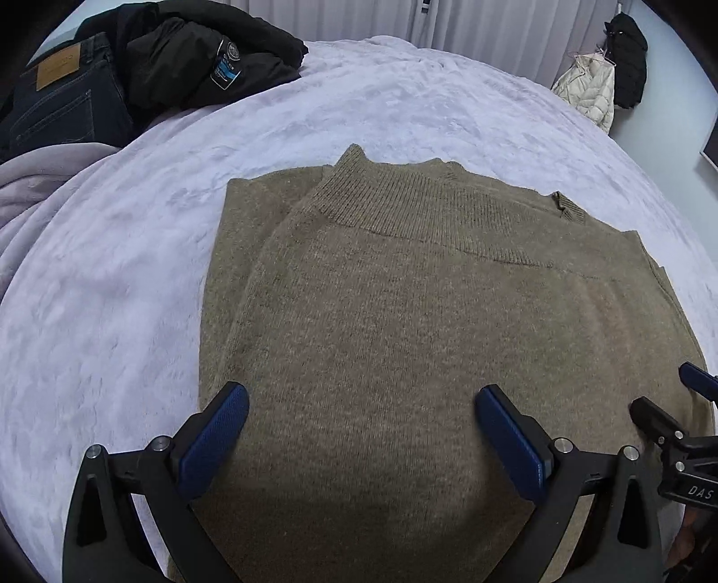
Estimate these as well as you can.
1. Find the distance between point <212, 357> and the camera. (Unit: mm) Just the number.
109
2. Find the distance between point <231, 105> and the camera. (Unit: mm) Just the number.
301
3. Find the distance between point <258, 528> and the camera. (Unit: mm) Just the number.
75
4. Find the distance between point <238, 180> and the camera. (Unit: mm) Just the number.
164
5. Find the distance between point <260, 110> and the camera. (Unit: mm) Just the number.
289
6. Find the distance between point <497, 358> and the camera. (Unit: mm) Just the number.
115
